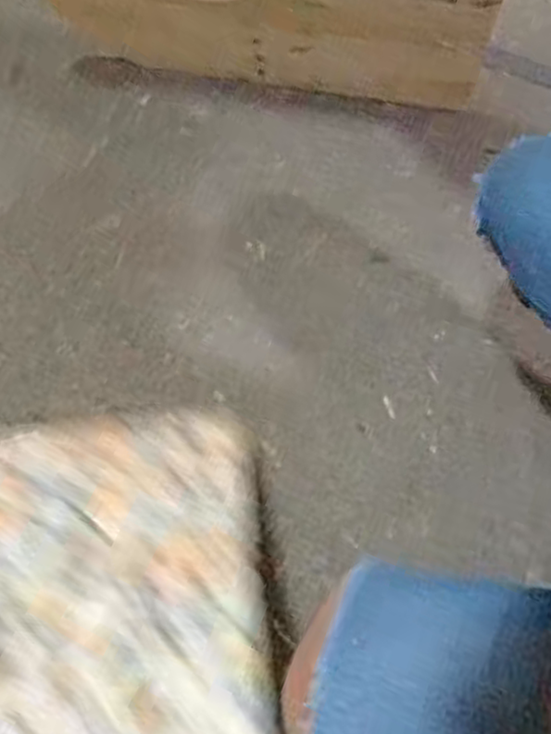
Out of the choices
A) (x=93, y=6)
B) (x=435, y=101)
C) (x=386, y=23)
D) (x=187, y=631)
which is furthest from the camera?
(x=435, y=101)

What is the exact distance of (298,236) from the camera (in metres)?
0.868

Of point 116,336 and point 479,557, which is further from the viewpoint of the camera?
point 116,336

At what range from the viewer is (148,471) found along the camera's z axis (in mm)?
650

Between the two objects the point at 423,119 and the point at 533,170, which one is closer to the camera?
the point at 533,170

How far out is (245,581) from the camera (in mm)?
562

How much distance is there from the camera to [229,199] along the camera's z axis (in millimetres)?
879

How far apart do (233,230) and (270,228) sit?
0.045 metres

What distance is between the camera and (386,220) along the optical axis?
0.873 m

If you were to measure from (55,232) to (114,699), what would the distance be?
56.7cm

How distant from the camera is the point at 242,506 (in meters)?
0.636

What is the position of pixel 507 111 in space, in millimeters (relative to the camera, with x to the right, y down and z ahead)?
(314, -345, 945)

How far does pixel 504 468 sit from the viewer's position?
765mm

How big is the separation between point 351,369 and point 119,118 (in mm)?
470

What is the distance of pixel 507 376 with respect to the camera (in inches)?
30.99

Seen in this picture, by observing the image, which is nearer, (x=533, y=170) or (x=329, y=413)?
(x=533, y=170)

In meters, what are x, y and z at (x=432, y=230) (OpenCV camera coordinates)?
(0.190, -0.167, 0.868)

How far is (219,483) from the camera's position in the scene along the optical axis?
25.43 inches

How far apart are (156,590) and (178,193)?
0.507 metres

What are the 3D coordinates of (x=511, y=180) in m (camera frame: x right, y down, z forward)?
(0.180, -0.142, 0.539)

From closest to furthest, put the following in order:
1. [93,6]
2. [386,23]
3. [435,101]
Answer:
[386,23] → [93,6] → [435,101]

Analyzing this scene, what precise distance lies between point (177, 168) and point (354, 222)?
0.778 feet

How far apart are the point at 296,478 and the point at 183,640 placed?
269 millimetres
